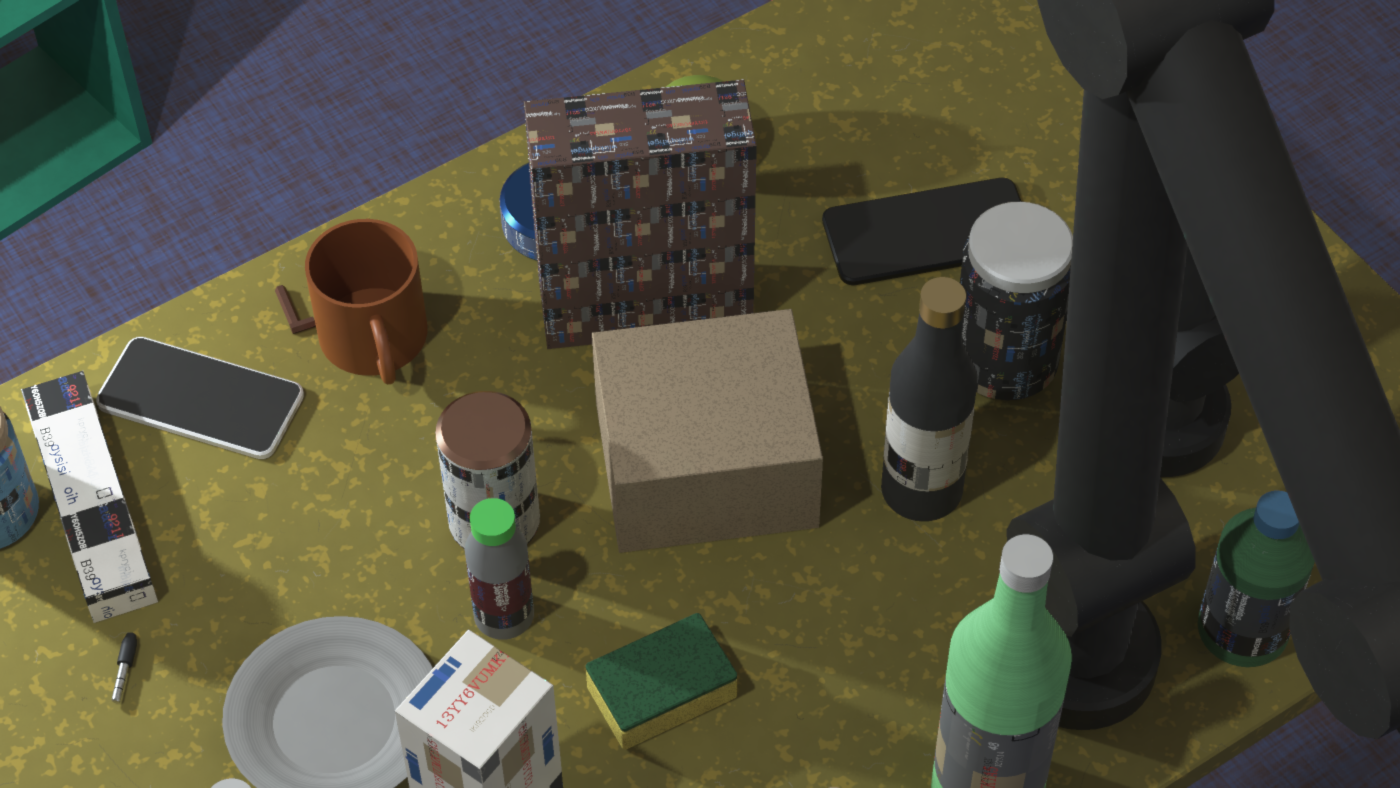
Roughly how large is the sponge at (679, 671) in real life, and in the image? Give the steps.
Real size ~ 9.5 cm
Edges: (600, 709), (723, 651)
Size in pixels = sqrt((723 - 600)**2 + (709 - 651)**2) = 136 px
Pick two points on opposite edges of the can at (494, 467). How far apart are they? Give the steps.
Real size ~ 6.4 cm
Edges: (441, 473), (534, 464)
Size in pixels = sqrt((534 - 441)**2 + (473 - 464)**2) = 93 px
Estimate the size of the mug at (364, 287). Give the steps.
Real size ~ 11.7 cm
Edges: (355, 219), (377, 374)
Size in pixels = sqrt((377 - 355)**2 + (374 - 219)**2) = 157 px
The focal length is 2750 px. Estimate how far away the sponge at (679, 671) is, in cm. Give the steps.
Distance = focal length * real size / size in pixels = 2750 * 9.5 / 136 = 192.1 cm
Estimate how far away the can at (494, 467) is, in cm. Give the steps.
Distance = focal length * real size / size in pixels = 2750 * 6.4 / 93 = 189.2 cm
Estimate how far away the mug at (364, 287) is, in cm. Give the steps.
Distance = focal length * real size / size in pixels = 2750 * 11.7 / 157 = 204.9 cm
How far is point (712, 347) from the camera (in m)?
1.977
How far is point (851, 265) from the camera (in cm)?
212.4
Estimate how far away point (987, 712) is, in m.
1.710
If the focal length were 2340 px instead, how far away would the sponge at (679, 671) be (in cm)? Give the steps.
Distance = focal length * real size / size in pixels = 2340 * 9.5 / 136 = 163.5 cm
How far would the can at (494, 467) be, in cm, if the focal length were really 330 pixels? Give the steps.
Distance = focal length * real size / size in pixels = 330 * 6.4 / 93 = 22.7 cm
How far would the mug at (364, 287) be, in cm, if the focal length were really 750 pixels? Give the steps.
Distance = focal length * real size / size in pixels = 750 * 11.7 / 157 = 55.9 cm
